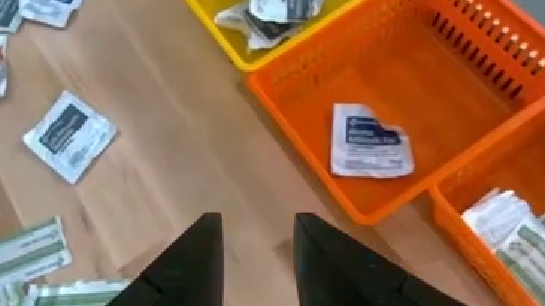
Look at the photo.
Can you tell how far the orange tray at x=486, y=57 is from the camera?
roughly 12.9 inches
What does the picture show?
A black gripper is above a wood-look surface with small packets scattered on it and in orange and yellow bins.
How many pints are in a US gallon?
There are eight pints in a US gallon.
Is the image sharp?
No, slightly blurry
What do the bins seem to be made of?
Plastic
